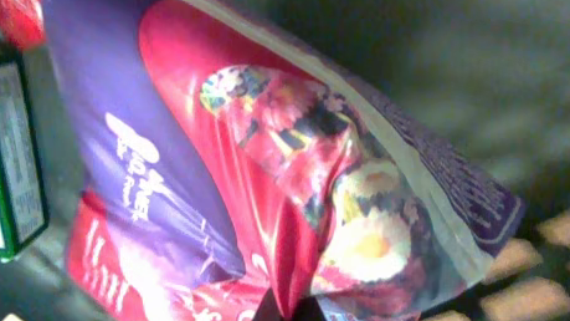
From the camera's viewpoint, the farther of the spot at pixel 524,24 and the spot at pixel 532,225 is the spot at pixel 532,225.
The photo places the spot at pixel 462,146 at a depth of 17.3 cm.
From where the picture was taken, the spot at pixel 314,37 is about 15.8 cm away.
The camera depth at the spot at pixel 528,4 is 14.6 cm.
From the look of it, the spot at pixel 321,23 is 15.6 cm from the camera.
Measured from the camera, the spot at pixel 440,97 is 16.5 cm away.
